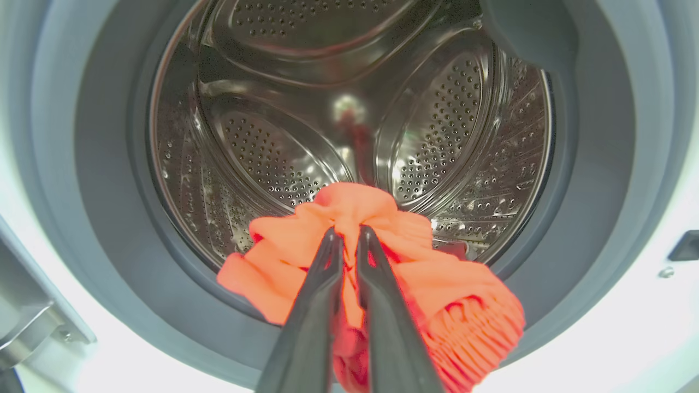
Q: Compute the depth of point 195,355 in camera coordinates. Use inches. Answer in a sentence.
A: The camera is separated from point 195,355 by 8.1 in.
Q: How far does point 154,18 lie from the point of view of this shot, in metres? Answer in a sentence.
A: The camera sees point 154,18 at a depth of 0.136 m.
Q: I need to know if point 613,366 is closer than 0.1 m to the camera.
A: No
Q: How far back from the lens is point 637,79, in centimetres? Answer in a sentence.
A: Measured from the camera, point 637,79 is 11.2 cm away.
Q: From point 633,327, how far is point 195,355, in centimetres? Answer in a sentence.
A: distance from point 633,327 to point 195,355 is roughly 34.5 cm
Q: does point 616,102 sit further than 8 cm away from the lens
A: Yes
